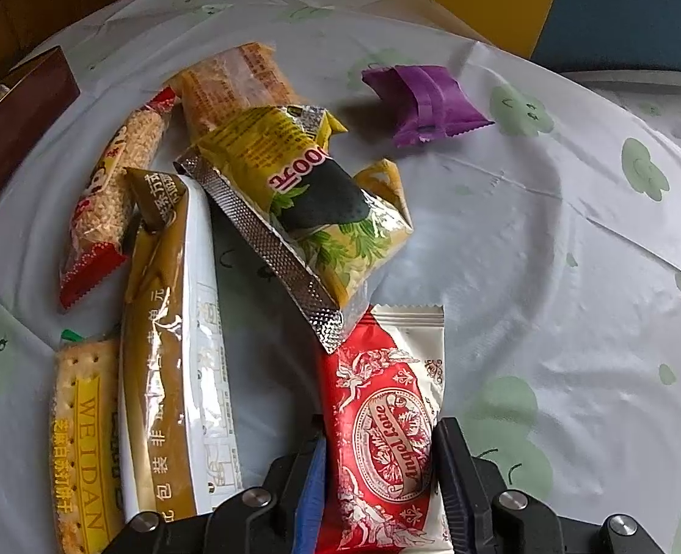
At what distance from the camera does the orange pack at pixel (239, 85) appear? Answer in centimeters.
18.0 centimeters
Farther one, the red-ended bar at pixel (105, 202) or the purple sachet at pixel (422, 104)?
the purple sachet
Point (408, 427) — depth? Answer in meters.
0.104 meters
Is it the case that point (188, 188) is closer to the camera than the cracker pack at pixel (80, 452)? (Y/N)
N
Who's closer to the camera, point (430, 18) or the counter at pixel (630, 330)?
the counter at pixel (630, 330)
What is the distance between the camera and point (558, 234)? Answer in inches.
6.2 inches
